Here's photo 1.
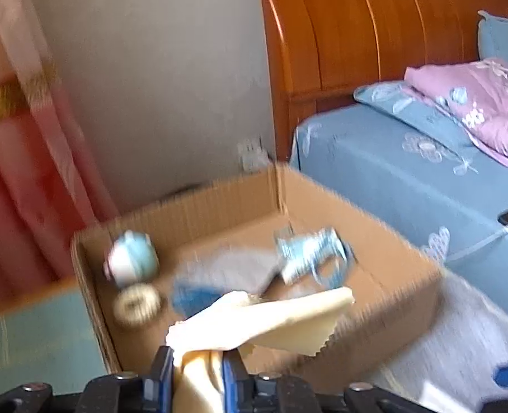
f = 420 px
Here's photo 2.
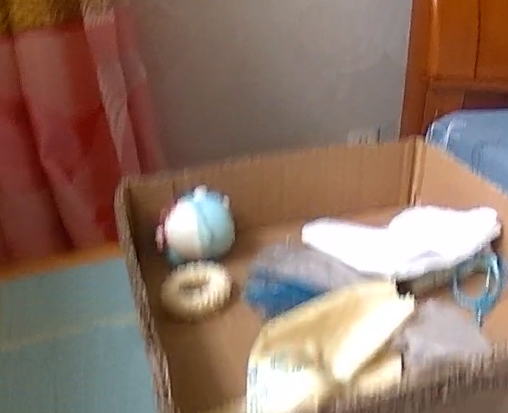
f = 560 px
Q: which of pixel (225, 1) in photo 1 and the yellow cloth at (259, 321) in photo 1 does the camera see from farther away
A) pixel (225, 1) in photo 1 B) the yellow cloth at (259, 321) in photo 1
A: A
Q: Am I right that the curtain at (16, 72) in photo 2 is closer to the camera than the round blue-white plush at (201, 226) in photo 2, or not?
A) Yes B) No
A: B
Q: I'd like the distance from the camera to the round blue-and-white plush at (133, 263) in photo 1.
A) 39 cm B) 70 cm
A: A
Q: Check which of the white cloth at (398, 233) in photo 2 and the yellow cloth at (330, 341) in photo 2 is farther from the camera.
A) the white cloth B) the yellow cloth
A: A
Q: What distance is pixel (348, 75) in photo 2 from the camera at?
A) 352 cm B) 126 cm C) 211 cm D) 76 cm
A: B
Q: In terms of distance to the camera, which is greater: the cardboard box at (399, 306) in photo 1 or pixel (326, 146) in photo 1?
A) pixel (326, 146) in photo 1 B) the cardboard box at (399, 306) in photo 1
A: A
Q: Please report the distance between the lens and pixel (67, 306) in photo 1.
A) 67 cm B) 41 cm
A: B
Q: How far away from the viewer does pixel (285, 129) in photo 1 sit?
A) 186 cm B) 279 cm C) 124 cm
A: C
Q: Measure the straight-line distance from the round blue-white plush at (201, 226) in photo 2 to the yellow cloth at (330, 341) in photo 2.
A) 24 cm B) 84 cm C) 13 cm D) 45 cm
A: C
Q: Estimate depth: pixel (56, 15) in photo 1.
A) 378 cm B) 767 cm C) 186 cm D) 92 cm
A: D
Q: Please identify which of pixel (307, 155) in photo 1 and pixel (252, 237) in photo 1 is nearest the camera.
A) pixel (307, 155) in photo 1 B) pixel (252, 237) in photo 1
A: B
